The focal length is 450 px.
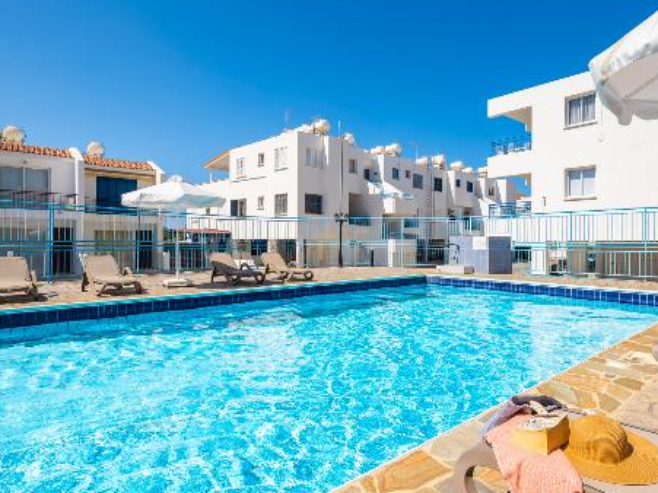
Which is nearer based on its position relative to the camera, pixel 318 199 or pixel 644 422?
pixel 644 422

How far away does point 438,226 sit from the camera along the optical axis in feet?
114

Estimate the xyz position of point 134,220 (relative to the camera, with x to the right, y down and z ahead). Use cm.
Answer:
(-890, -120, 2309)

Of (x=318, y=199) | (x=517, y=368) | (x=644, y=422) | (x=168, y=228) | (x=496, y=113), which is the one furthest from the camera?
(x=318, y=199)

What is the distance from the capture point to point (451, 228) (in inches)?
1010

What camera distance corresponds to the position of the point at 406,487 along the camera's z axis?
8.23ft

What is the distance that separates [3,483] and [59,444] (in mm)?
614

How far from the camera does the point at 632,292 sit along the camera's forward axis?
9734 millimetres

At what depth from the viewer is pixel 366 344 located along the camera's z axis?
7393 millimetres

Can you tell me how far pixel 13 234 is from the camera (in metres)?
20.4

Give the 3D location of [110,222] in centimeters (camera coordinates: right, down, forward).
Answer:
(-975, -110, 2257)

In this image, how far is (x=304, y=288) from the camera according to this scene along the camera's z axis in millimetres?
12598

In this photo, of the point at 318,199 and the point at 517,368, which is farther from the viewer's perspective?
the point at 318,199

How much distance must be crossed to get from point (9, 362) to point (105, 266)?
5.44 metres

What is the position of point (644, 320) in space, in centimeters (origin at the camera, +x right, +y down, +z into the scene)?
(638, 150, 834)

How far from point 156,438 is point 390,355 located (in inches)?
135

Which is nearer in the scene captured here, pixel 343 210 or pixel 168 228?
pixel 168 228

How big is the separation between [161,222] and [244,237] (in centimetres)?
793

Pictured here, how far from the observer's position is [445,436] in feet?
10.2

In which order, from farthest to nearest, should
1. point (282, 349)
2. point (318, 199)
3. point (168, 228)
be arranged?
point (318, 199) > point (168, 228) > point (282, 349)

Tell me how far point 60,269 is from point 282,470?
63.0ft

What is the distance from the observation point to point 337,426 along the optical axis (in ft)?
14.3

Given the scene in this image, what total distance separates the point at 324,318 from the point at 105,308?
4431 mm
